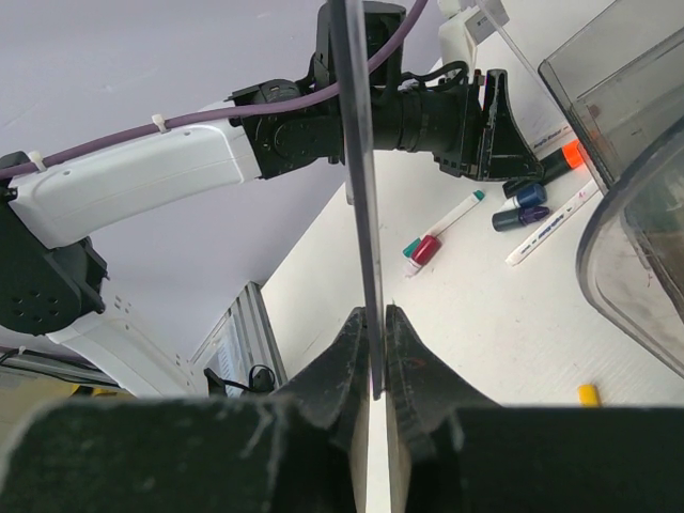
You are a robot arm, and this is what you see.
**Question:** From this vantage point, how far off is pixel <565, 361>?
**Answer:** roughly 38.0cm

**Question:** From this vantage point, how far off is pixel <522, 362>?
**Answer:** roughly 41.1cm

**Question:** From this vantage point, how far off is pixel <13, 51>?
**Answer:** roughly 60.3cm

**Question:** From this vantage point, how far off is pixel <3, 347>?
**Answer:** roughly 88.0cm

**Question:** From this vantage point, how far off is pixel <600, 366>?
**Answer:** roughly 35.8cm

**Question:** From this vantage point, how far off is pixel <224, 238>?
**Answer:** roughly 82.6cm

